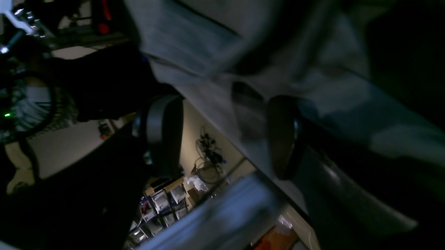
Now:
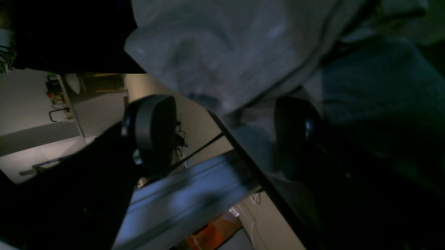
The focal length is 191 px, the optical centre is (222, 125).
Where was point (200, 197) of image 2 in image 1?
[236, 216]
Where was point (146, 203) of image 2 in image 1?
[190, 228]
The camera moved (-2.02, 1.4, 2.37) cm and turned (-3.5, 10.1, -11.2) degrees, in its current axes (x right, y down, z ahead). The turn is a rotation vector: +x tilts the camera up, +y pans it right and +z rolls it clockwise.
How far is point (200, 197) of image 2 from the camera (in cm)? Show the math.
Match in image 1: (236, 216)
Lens distortion: small
Without the rotation = (236, 216) rotated by (3.5, -10.1, 11.2) degrees = (186, 201)
Parallax in x = 186 - 200 = -14 px
Pixels from centre = 186 - 222 = -36 px
Depth = (focal length * move right - pixels from centre * move ahead) / parallax = (191 * (-2.02) - (-36) * 2.37) / (-14) = (-385.82 - (-85.32)) / (-14) = -300.5 / (-14) = 21.5 cm
